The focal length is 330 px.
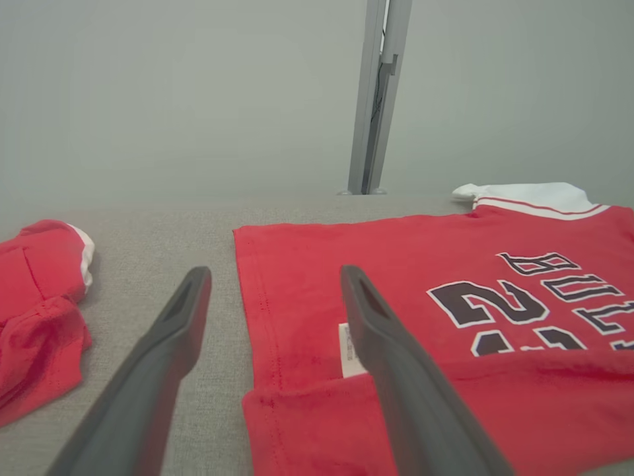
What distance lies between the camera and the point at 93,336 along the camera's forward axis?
21.6 centimetres

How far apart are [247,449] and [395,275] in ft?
0.55

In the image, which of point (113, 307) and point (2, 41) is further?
point (2, 41)

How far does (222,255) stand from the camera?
0.30 m

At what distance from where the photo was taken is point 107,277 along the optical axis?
0.27 metres

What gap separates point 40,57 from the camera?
526 mm

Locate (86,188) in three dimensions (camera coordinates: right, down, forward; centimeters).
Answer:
(-52.1, -11.2, 68.1)

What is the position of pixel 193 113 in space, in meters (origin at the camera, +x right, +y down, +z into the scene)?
(-0.242, -0.245, 0.614)

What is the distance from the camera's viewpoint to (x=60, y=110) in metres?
0.58

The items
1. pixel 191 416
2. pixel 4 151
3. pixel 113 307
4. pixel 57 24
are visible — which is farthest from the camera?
pixel 4 151

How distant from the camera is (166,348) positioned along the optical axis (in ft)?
0.23

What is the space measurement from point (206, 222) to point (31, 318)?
0.660 feet

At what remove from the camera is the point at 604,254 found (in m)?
0.32

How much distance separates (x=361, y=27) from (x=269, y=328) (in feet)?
1.83

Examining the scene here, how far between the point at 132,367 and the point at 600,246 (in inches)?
15.91

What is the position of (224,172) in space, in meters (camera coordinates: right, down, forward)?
(-0.201, -0.142, 0.691)

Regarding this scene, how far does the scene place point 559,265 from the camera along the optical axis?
299 millimetres

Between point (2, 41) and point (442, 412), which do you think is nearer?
point (442, 412)

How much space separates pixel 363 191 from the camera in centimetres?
75.8

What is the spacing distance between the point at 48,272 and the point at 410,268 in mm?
289

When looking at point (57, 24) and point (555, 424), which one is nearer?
point (555, 424)

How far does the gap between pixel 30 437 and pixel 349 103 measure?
2.104 feet

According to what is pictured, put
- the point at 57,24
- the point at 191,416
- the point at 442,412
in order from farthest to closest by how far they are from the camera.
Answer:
the point at 57,24 > the point at 191,416 > the point at 442,412
